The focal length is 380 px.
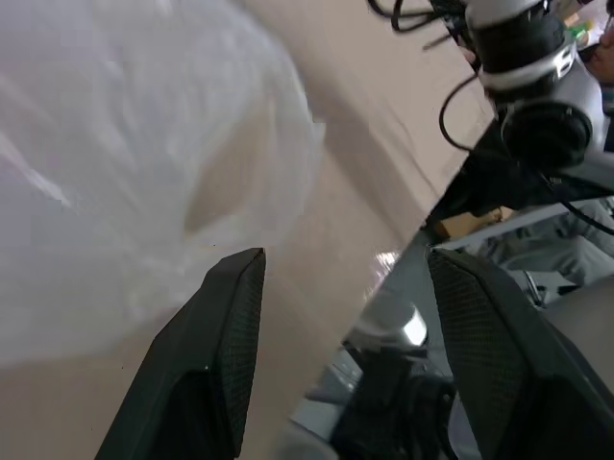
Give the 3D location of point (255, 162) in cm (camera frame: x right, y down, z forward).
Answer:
(-3.8, -5.0, 28.1)

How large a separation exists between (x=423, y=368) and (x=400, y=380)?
0.097 feet

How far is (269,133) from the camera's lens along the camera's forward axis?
11.83 inches

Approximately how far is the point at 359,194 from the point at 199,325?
29.5cm

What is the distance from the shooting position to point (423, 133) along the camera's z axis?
1.535 feet

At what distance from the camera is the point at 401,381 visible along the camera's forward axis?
38.7 centimetres

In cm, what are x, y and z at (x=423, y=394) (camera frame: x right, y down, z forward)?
(11.1, 15.7, 35.8)

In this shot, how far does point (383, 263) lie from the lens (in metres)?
0.342

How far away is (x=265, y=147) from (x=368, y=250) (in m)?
0.125

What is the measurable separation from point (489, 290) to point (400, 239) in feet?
0.984

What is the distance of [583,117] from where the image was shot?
0.269m

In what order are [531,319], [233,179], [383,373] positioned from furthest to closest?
[383,373], [233,179], [531,319]

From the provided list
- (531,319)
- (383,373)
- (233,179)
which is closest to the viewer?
(531,319)

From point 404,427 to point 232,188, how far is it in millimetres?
273

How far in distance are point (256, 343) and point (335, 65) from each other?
374 millimetres

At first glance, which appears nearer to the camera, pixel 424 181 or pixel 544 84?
pixel 544 84

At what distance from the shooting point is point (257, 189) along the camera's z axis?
27.5cm

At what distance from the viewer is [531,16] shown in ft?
0.839

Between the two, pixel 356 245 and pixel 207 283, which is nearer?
pixel 207 283

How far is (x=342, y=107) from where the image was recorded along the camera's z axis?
38.2 cm

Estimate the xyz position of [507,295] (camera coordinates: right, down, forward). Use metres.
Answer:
(0.039, 0.013, 0.072)

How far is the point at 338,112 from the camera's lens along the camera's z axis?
375 mm

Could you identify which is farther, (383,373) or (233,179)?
(383,373)
